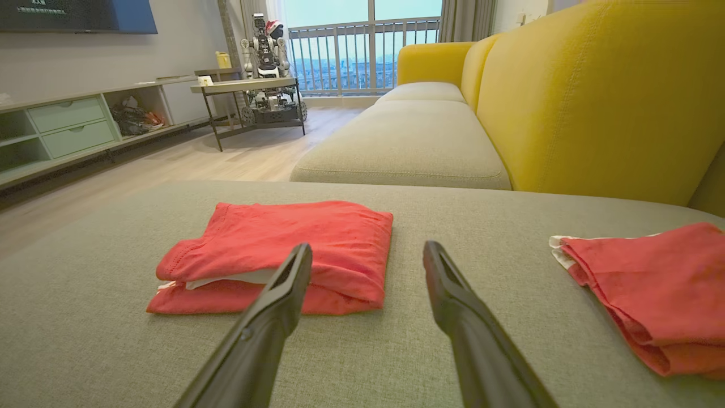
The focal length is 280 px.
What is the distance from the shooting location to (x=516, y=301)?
237mm

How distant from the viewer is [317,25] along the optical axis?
3.566 metres

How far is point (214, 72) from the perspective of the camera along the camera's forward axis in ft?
8.846

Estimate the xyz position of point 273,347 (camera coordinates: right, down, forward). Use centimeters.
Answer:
(-2.3, 3.2, 7.4)

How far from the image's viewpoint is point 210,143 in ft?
7.794

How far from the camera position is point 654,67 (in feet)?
1.359

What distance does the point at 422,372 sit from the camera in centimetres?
19.5

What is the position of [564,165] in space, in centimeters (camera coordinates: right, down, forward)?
(38.8, -11.8, 52.9)

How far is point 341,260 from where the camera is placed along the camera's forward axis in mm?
234

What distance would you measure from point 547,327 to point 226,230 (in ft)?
1.031

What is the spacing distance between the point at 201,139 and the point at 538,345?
292.4 cm

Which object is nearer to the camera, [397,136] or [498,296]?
[498,296]

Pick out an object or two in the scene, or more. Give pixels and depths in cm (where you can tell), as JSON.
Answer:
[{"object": "yellow backrest", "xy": [595, 91], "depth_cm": 45.8}, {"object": "garment", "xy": [284, 250]}]

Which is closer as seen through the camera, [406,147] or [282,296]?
[282,296]

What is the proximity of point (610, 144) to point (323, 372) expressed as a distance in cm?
60.5

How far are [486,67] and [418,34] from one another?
101.93 inches

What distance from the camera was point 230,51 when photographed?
10.110 feet

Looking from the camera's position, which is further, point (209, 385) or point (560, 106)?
point (560, 106)
